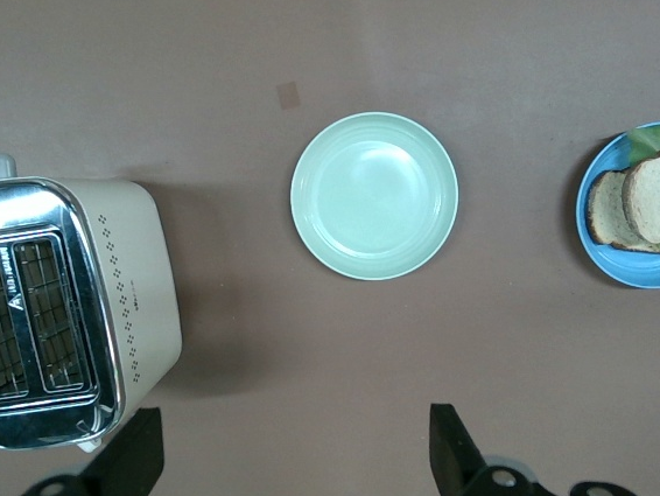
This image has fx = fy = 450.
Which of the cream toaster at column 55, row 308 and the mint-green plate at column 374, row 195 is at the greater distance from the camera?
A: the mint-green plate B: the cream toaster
A
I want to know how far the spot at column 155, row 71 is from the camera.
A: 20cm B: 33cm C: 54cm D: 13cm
C
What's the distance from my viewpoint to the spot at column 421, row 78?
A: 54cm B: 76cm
A
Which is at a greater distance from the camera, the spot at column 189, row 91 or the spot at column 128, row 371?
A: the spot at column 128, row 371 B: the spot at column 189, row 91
B
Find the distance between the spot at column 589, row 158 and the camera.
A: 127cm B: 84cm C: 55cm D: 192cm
C
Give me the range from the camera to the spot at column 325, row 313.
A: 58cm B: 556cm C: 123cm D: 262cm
A
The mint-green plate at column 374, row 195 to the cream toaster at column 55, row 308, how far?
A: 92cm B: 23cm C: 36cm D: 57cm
C
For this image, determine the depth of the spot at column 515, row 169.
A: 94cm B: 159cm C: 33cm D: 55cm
D
